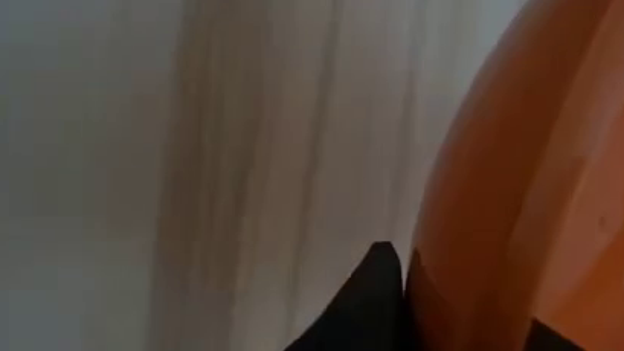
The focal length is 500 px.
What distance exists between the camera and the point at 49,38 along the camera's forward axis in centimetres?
13.5

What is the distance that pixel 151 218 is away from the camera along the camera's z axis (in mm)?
156

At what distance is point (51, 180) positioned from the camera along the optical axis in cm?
14.1

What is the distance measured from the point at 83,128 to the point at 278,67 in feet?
0.203

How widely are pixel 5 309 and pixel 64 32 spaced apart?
7.7 centimetres

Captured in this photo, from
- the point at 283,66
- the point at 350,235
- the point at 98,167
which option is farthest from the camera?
the point at 350,235

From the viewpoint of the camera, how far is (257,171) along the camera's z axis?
169 mm

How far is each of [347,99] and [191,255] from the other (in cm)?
7.6

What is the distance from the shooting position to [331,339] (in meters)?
0.064

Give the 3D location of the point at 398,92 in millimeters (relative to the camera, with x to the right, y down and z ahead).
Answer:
(34, -32, 192)

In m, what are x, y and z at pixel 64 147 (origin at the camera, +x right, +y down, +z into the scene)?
(-0.067, -0.008, 0.141)

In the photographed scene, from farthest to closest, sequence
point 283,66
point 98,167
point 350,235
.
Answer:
1. point 350,235
2. point 283,66
3. point 98,167

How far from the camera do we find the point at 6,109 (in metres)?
0.134

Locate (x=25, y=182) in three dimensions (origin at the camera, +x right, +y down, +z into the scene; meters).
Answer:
(-0.076, 0.002, 0.138)

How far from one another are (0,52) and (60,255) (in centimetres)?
5.6

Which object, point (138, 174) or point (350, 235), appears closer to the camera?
point (138, 174)

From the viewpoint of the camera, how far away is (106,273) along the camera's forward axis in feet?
0.499

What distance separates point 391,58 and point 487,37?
0.053 metres

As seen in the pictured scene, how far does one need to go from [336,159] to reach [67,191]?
8.7cm

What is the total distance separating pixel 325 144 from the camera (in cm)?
18.0

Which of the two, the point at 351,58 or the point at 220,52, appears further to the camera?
the point at 351,58

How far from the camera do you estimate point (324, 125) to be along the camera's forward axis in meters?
0.179

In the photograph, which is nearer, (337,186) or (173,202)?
(173,202)
